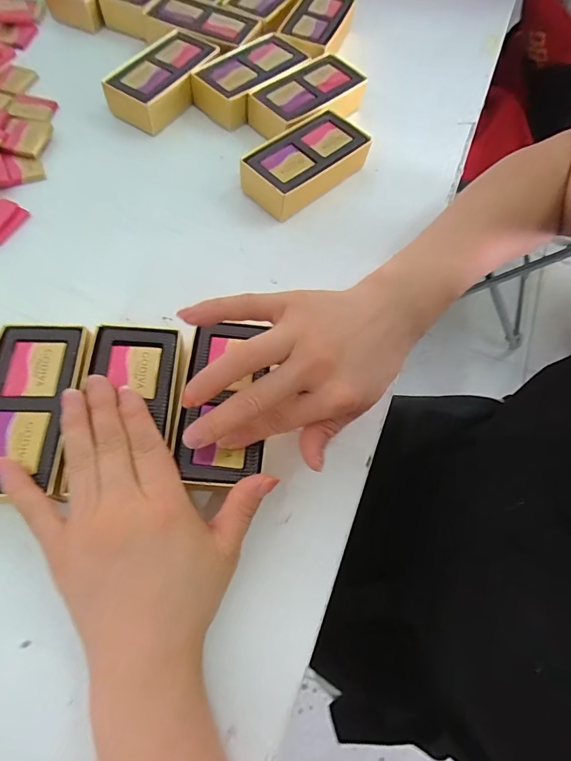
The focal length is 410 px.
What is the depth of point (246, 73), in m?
0.403
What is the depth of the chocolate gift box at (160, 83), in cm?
40.6
